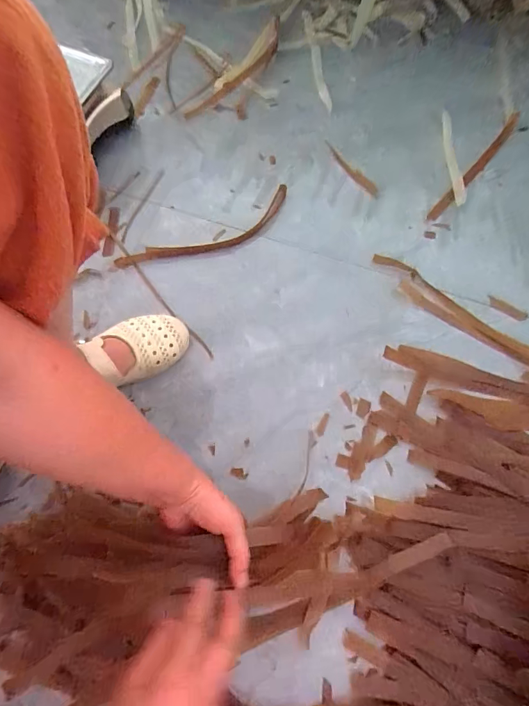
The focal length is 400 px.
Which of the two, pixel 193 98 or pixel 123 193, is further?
pixel 193 98

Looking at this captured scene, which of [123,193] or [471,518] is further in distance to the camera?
[123,193]

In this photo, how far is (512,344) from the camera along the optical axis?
23.35 inches

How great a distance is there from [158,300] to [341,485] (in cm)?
37.6

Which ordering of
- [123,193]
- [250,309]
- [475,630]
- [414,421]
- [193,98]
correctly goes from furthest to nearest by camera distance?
[193,98]
[123,193]
[250,309]
[414,421]
[475,630]

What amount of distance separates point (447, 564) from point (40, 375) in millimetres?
476

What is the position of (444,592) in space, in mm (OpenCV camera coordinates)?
(207, 276, 461)

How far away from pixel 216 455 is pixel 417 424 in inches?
10.89

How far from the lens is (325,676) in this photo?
45.1 centimetres

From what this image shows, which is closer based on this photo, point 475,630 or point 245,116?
point 475,630

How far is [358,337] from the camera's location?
0.598 m

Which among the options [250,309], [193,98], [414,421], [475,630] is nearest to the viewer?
[475,630]

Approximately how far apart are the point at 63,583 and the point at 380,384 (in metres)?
0.473

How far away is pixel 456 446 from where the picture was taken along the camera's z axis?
52.8cm

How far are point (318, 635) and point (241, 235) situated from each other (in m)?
0.562

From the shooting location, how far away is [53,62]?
226 mm

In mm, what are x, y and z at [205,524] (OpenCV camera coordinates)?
(-58, 169, 396)

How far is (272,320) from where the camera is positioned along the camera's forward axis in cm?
60.5

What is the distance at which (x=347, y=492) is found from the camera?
0.517 meters

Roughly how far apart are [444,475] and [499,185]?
0.503m

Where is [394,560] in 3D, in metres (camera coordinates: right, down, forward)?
(0.154, 0.245, 0.474)

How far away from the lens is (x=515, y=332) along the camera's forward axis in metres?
0.600

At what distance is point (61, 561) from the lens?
48.5 centimetres
